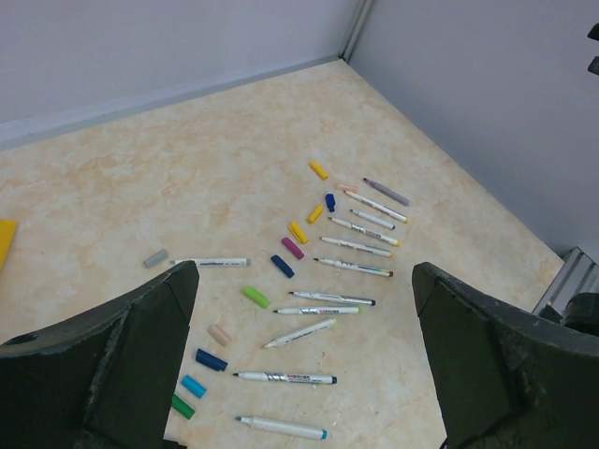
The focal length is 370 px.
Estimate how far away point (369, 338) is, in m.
0.53
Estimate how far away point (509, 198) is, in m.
0.84
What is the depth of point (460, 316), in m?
0.10
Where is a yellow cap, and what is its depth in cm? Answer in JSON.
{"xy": [316, 212], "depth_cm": 62.6}
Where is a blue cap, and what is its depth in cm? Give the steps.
Pixel: (188, 383)
Endpoints: (184, 377), (203, 395)
Span in the image = sqrt((203 - 184)^2 + (395 - 377)^2) = 26 px
Actual span ≈ 3.1 cm
Depth = focal length * actual span / span in the image = 370 * 3.1 / 26 = 44.1 cm
